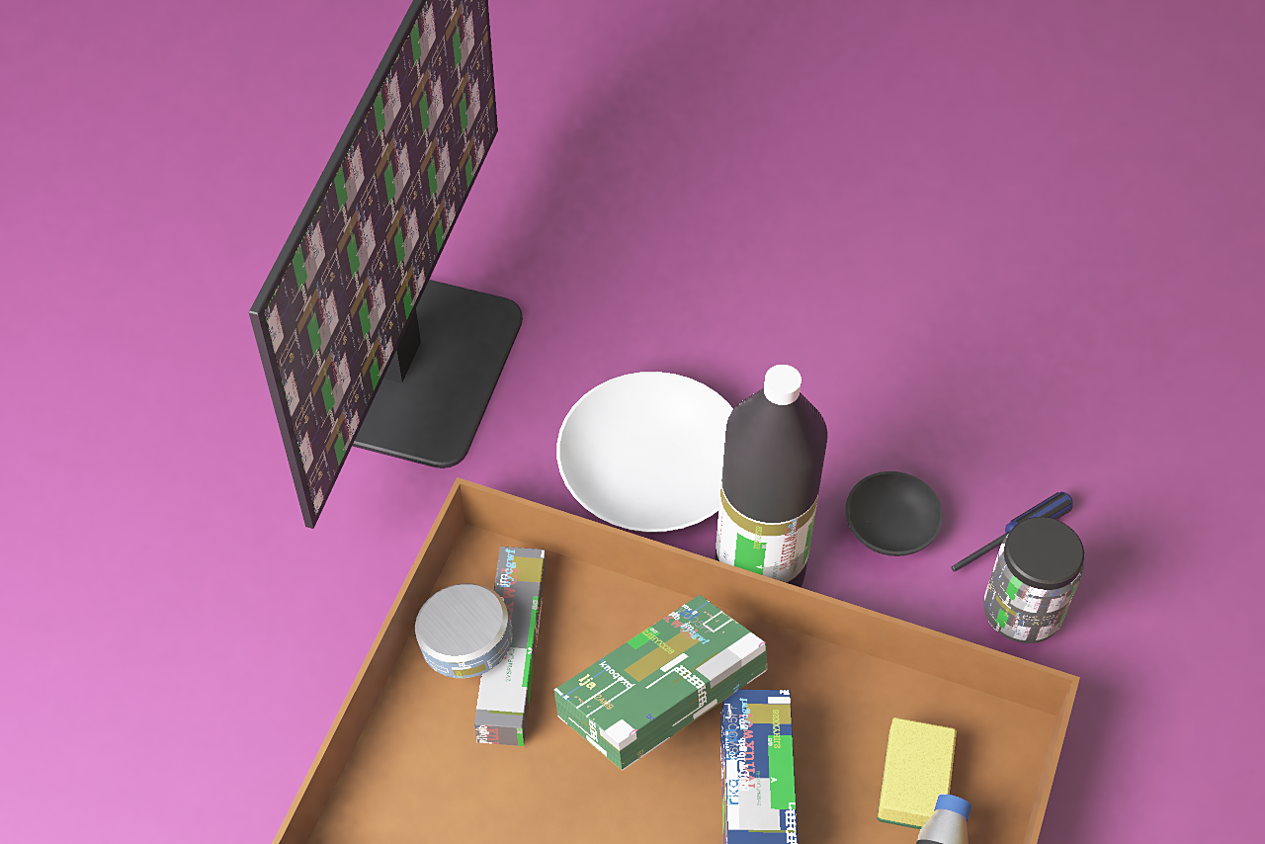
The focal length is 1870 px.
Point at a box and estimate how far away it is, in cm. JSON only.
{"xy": [518, 663], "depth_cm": 169.3}
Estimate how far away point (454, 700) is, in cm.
171.5
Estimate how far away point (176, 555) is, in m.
1.803
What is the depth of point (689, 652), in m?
1.637
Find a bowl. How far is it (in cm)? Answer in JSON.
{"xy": [645, 451], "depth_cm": 187.1}
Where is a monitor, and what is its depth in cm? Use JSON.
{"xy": [384, 266], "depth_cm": 172.7}
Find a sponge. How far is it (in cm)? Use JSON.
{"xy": [915, 772], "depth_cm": 164.1}
